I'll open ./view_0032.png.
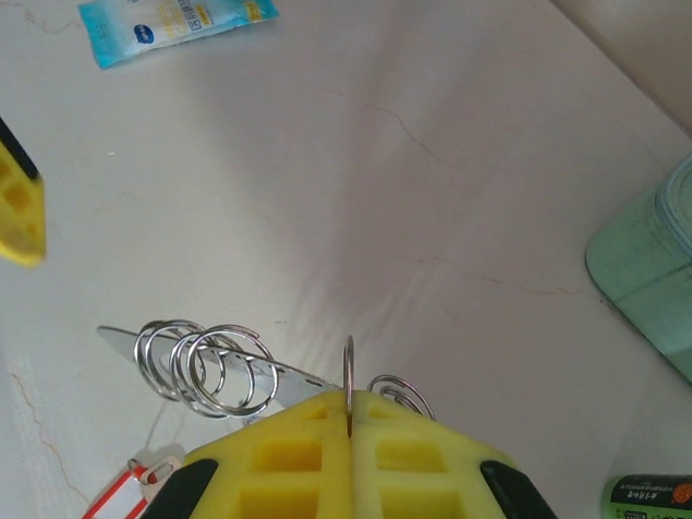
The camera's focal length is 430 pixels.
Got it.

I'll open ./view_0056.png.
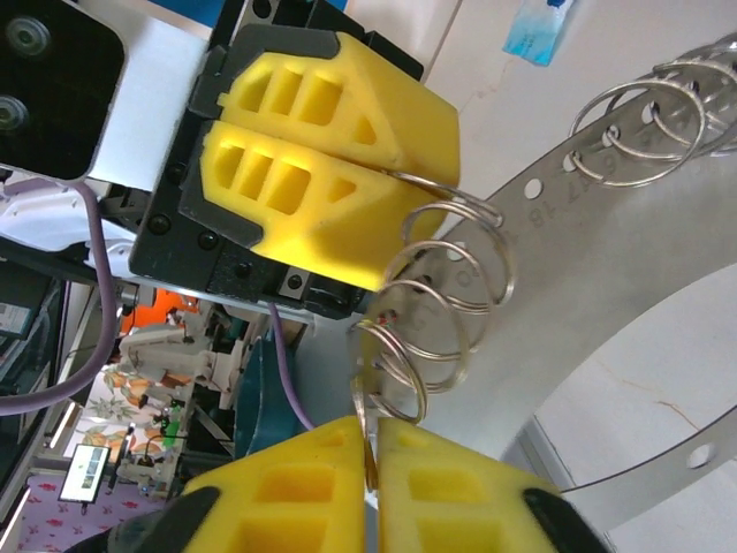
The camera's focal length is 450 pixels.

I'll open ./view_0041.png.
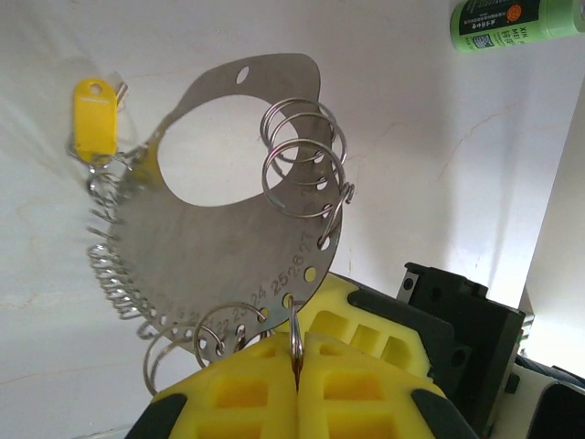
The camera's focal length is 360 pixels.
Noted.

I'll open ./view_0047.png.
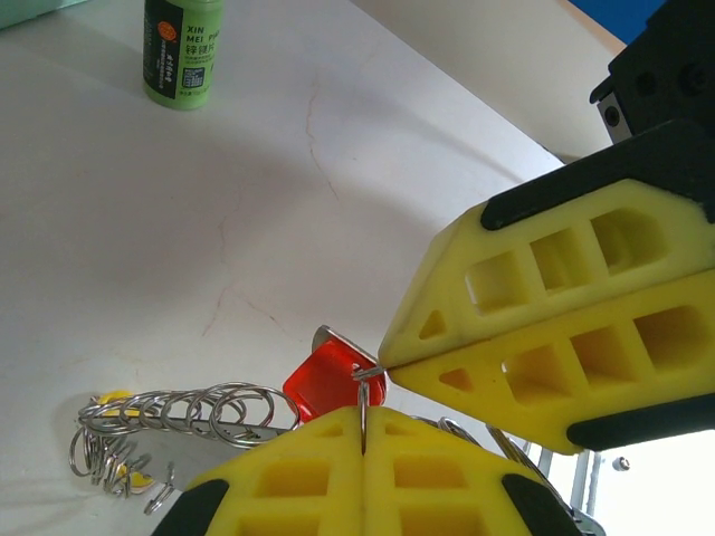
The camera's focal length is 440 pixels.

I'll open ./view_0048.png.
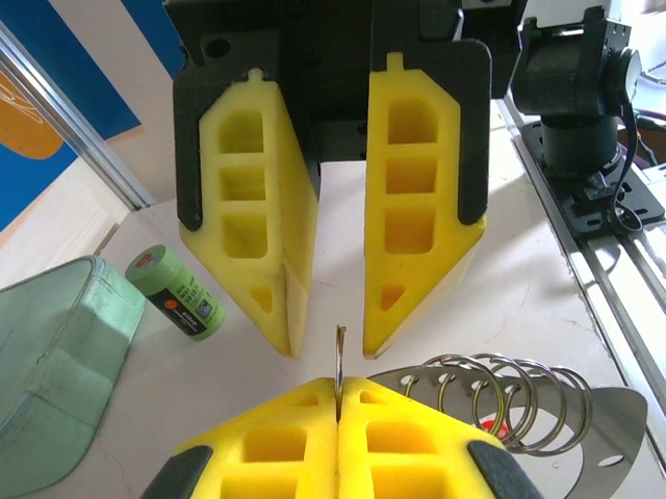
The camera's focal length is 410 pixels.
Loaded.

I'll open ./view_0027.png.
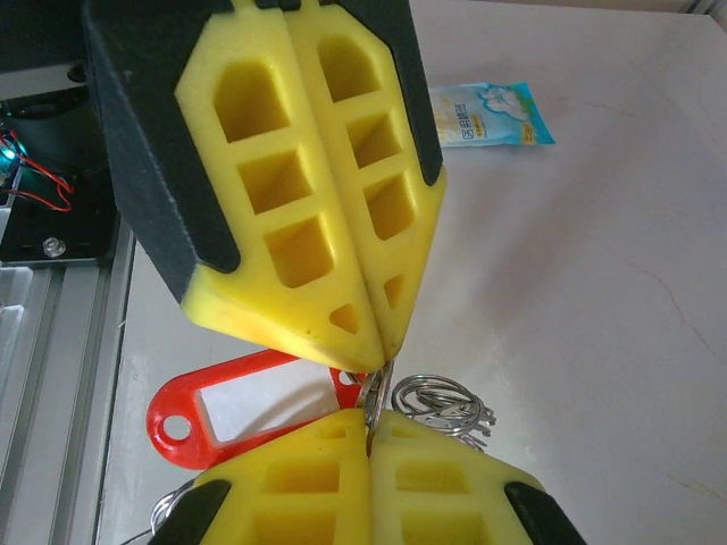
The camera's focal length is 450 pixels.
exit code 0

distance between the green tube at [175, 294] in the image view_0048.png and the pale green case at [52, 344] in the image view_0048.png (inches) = 5.3
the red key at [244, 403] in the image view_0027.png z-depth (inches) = 3.7
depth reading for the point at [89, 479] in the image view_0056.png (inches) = 103.1
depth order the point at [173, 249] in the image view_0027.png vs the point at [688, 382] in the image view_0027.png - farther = point at [688, 382] in the image view_0027.png
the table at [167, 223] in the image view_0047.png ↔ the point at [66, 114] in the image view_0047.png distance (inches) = 4.3
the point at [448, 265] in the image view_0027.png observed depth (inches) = 13.5
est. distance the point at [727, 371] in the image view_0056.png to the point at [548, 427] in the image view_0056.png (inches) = 3.9
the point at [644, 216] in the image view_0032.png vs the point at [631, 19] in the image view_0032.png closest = point at [644, 216] in the image view_0032.png
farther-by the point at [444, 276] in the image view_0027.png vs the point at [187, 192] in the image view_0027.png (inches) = 11.0
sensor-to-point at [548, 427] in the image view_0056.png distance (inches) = 10.2
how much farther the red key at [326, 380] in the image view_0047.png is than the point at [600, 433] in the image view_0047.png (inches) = 1.6
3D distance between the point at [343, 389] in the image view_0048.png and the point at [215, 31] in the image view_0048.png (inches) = 3.6
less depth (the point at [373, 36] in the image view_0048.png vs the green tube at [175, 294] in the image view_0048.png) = point at [373, 36] in the image view_0048.png
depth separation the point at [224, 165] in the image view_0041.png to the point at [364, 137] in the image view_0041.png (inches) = 2.7
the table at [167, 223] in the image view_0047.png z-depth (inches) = 11.3
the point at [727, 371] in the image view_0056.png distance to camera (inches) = 7.2
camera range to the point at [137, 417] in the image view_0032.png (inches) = 10.3
